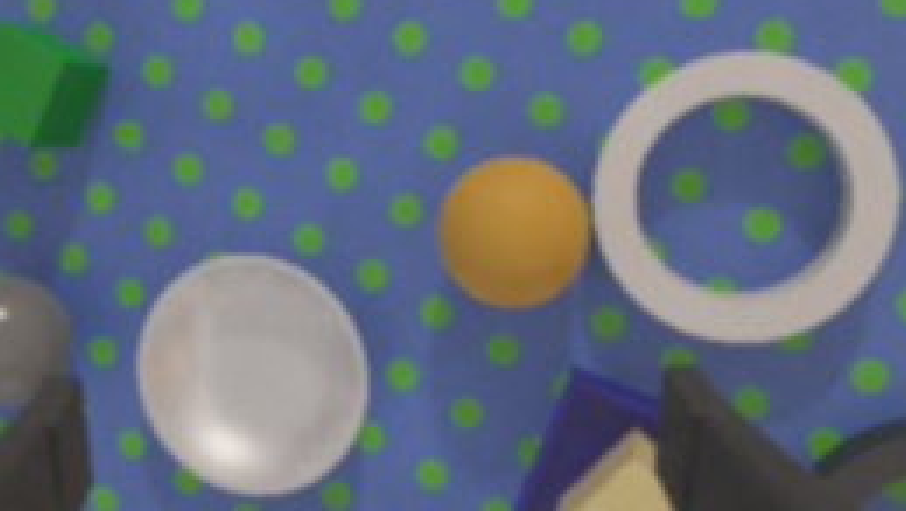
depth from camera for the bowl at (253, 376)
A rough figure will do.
47cm

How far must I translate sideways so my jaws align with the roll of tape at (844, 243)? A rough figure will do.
Right 17cm

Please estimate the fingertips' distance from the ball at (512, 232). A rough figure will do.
23cm

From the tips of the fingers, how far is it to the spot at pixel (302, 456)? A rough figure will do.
31cm

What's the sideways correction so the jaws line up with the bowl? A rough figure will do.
Left 5cm

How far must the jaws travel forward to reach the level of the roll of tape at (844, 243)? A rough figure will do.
22cm

